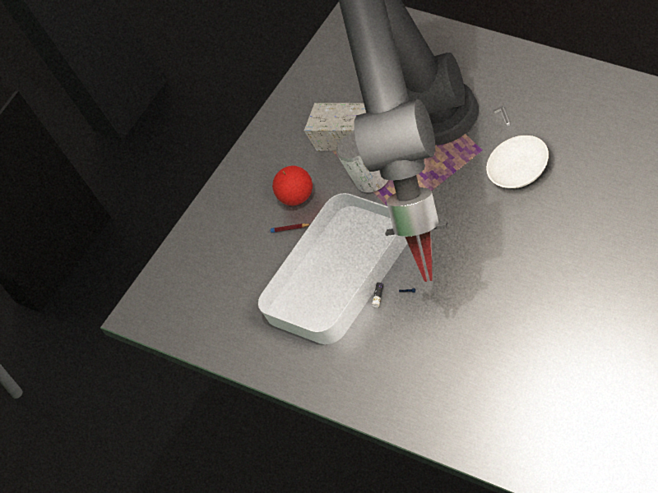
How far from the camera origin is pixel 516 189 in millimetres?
5387

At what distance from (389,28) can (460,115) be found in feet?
1.448

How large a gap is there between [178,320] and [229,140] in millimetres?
1437

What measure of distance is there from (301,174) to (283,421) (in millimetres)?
928

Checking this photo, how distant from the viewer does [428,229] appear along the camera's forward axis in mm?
5097

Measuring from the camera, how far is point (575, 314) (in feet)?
16.897

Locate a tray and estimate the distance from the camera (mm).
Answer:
(332,269), 5442 mm

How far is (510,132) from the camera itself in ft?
17.982

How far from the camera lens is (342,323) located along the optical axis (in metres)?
5.322

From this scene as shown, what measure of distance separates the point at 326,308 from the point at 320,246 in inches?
6.19

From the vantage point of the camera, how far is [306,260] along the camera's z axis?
5483 mm

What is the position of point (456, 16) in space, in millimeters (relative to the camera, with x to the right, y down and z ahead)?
(311, -562, 6853)

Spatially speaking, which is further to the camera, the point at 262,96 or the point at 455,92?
the point at 262,96

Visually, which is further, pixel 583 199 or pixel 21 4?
pixel 21 4

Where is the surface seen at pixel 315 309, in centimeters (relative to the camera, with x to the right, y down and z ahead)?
(-2.6, 12.1, 539.8)

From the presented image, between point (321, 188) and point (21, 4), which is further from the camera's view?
point (21, 4)

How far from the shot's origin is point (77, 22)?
6808 mm

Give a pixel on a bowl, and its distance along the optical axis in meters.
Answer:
(517, 161), 5.423 meters

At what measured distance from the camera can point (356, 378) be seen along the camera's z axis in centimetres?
526.0
